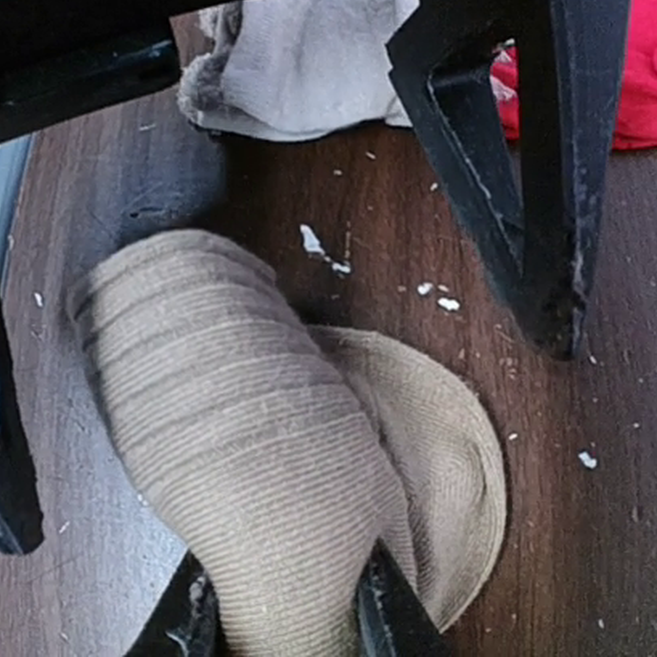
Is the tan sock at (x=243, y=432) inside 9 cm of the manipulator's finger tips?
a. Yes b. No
a
